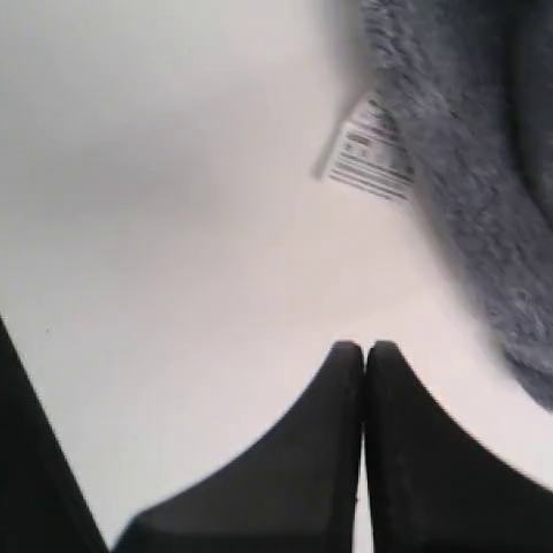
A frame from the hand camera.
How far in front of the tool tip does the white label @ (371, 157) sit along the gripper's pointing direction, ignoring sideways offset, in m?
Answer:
Roughly 0.081 meters ahead of the tips.
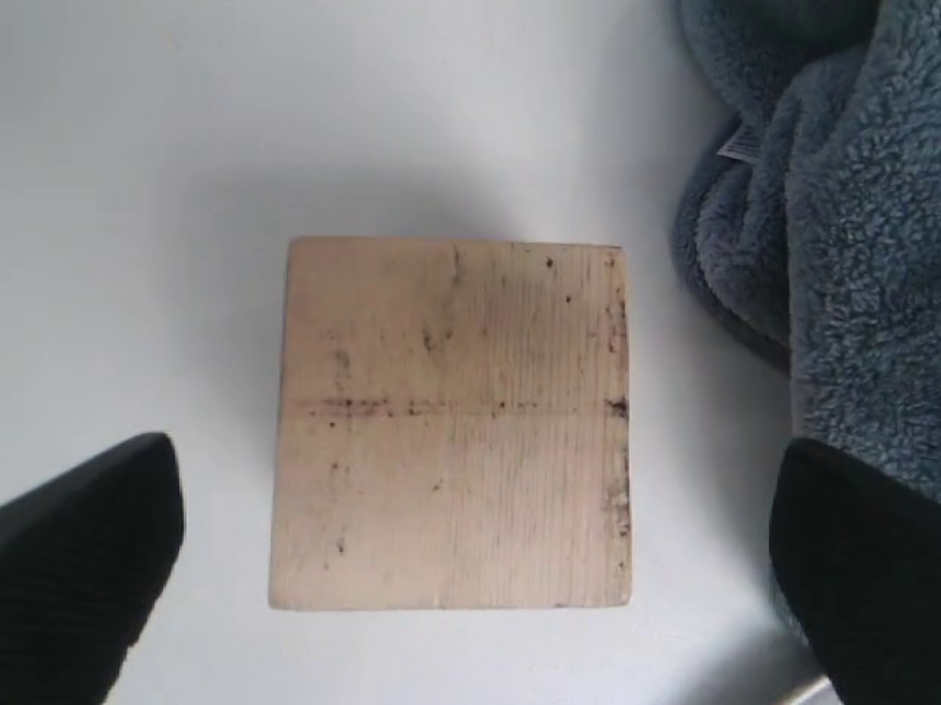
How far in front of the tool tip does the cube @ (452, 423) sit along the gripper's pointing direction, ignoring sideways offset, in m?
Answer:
Roughly 0.039 meters ahead of the tips.
